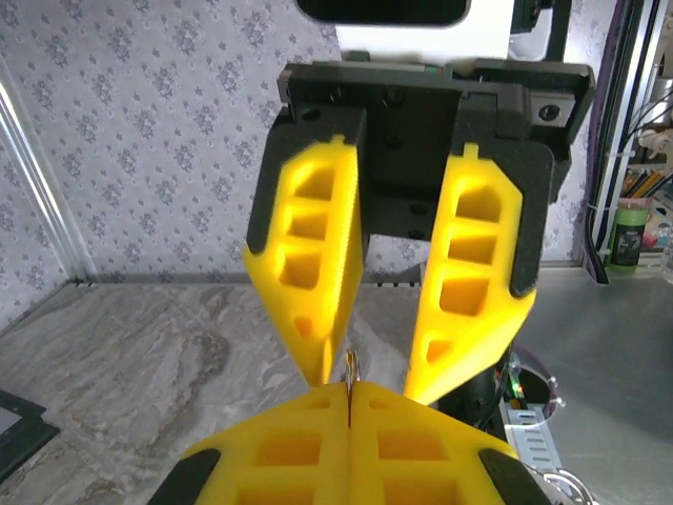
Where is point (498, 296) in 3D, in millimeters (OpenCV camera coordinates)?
(37, 10, 96)

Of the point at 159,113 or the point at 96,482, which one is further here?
the point at 159,113

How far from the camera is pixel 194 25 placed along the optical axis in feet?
2.11

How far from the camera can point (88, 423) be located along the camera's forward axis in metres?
0.52

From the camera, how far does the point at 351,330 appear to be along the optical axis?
2.078 feet

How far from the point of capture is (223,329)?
2.166 ft

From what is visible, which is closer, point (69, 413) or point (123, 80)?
point (69, 413)

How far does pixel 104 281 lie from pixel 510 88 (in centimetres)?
99.2

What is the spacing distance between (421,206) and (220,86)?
2.081ft

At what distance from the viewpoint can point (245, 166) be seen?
0.75 meters

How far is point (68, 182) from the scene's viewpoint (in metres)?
0.81

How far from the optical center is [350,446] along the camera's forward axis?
6.5cm

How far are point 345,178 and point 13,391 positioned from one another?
27.37 inches

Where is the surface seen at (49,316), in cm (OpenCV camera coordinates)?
(-52.9, 11.4, 74.0)

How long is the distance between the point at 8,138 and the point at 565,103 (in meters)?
0.92

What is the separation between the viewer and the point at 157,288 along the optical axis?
0.79m

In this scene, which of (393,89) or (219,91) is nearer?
(393,89)

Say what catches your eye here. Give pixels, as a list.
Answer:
- keyring [352,366]
